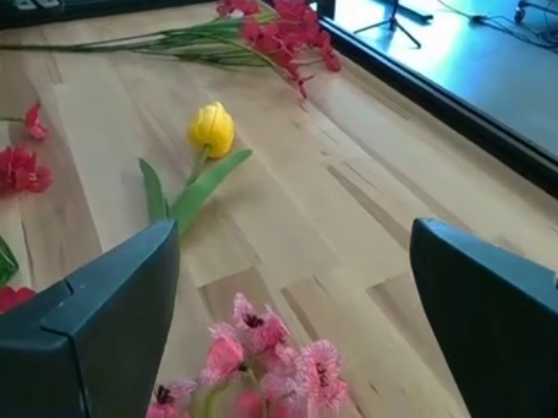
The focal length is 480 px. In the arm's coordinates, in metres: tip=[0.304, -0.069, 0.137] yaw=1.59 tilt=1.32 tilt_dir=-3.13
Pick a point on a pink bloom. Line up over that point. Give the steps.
Pink bloom: at (250, 346)
Spot straight below the gripper: below the picture
Offset right in the picture ~ -0.011 m
Offset up in the picture ~ 0.061 m
Picture right, in the arm's axes = (cos(yaw), sin(yaw)) = (cos(1.59), sin(1.59)) = (-0.019, 1.000)
Picture up, in the arm's axes = (-sin(yaw), cos(yaw)) = (-1.000, -0.019)
Move = offset right * picture right + offset up * picture up = -0.011 * (-0.019, 1.000) + 0.061 * (-1.000, -0.019) = (-0.061, -0.012) m
Target = tip + move = (0.304, -0.069) + (-0.061, -0.012) = (0.243, -0.081) m
Length of the move = sqrt((-0.061)**2 + (-0.012)**2) = 0.062 m
Lined up before the move (within 0.02 m)? 0.062 >= 0.02, so no
